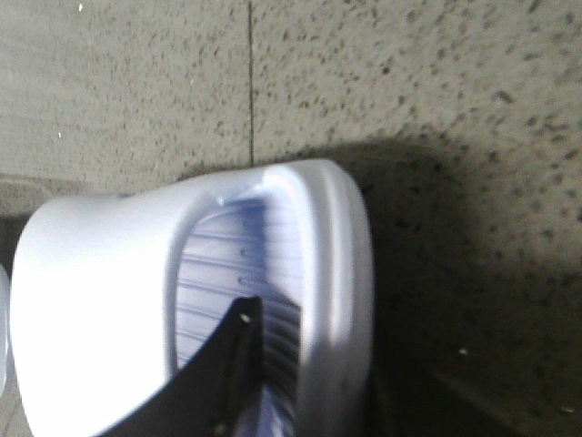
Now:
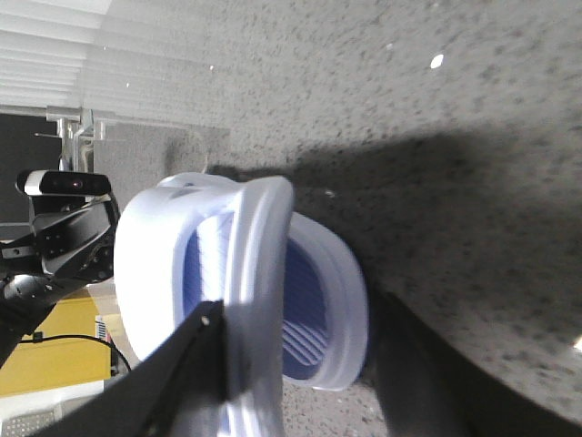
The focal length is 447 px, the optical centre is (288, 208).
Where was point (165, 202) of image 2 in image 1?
moved
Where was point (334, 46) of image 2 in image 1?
[100, 140]
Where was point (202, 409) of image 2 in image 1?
on the gripper
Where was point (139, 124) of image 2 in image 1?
out of view
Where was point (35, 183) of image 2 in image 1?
out of view
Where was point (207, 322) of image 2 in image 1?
on the gripper
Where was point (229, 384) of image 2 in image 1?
on the gripper
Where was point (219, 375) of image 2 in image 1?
on the gripper
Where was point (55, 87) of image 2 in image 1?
out of view
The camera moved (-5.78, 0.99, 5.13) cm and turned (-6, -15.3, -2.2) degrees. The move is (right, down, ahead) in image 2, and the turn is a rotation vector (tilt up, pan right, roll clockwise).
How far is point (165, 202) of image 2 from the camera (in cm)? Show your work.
In image 1: it moved, so can't triangulate
Depth by eye ~ 18.6 cm
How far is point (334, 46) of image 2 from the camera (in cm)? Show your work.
In image 1: (100, 140)
Lens distortion: small
Corrected for the turn = (100, 140) rotated by (6, 15.3, 2.2) degrees = (230, 93)
Parallax in x = 230 - 334 = -104 px
Pixels from centre = 230 - 288 = -58 px
Depth = (focal length * move right - pixels from centre * move ahead) / parallax = (447 * (-5.78) - (-58) * 5.13) / (-104) = (-2583.66 - (-297.54)) / (-104) = -2286.12 / (-104) = 22.0 cm
